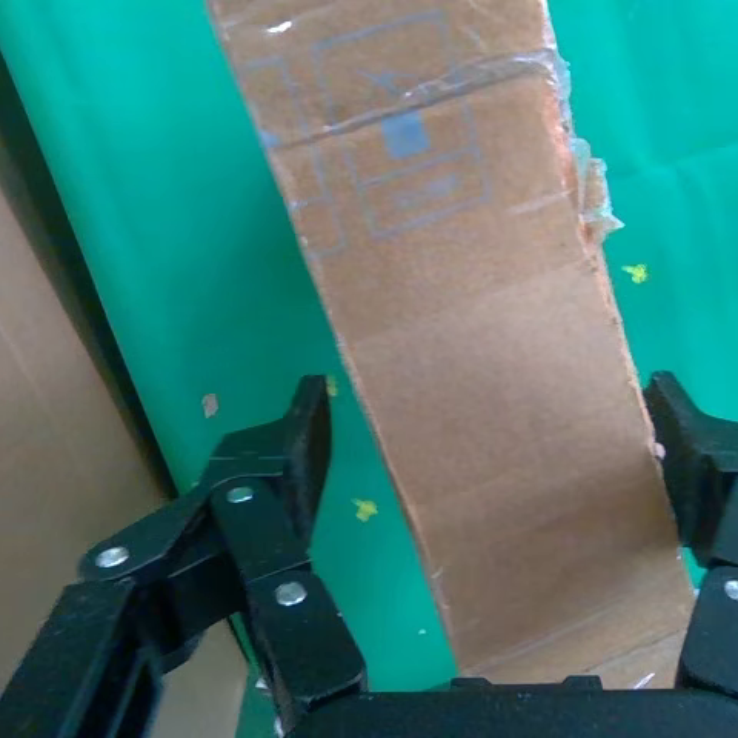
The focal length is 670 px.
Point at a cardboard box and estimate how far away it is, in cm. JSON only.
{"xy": [445, 188], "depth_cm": 11.8}
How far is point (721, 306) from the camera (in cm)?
38.9
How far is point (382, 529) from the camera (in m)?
0.385
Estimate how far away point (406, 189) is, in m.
0.117
